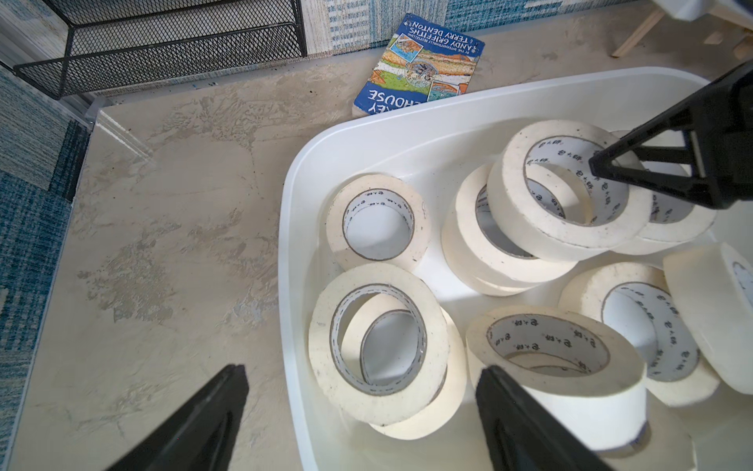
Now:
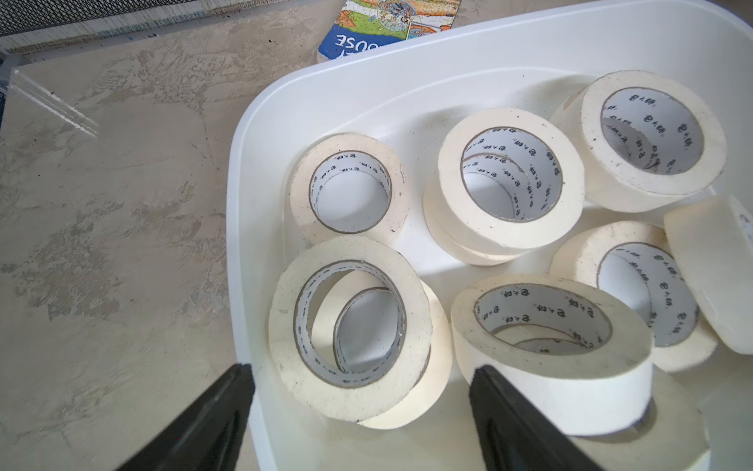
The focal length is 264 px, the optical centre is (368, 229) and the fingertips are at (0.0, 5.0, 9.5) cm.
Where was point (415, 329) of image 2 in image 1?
[434, 347]
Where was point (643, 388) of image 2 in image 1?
[638, 411]
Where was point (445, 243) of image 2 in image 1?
[461, 273]
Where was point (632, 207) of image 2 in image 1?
[632, 250]
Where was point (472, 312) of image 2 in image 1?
[485, 337]
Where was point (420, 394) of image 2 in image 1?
[437, 410]
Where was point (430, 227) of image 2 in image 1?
[447, 259]
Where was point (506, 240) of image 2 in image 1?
[516, 274]
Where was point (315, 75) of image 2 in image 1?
[354, 128]
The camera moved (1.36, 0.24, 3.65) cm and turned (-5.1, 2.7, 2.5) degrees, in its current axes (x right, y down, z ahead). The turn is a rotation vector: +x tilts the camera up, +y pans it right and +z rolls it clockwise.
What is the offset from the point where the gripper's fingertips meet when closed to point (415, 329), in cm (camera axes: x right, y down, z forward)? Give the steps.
Match in image 1: (434, 347)
Lens distortion: small, but non-square pixels can throw off triangulation
Depth ≈ 18.1 cm
Right of the camera ≈ 3.2 cm
Down from the camera ≈ 6.4 cm
Offset = (right, down, depth) − fingertips = (3.2, 6.4, 18.1) − (0.0, 5.0, 9.5) = (3.2, 1.4, 8.6) cm
Between the fingers? no
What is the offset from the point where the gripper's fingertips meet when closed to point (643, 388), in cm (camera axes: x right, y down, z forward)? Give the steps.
Match in image 1: (638, 411)
Lens distortion: small
Without the rotation = (638, 411) rotated by (5.1, -2.7, -2.5) degrees = (607, 361)
Parallax in x = 607 − 643 = -36 px
Pixels from centre = 607 − 368 = 239 px
Depth = (focal length × move right − pixels from centre × move ahead) / parallax = (264 × 1.36 − 239 × 3.65) / (-36) = (359.04 − 872.35) / (-36) = -513.31 / (-36) = 14.3 cm
Right of the camera ≈ 15.0 cm
Down from the camera ≈ 8.1 cm
Offset = (right, down, depth) − fingertips = (15.0, 8.1, 14.3) − (0.0, 5.0, 9.5) = (15.0, 3.1, 4.8) cm
Between the fingers? no
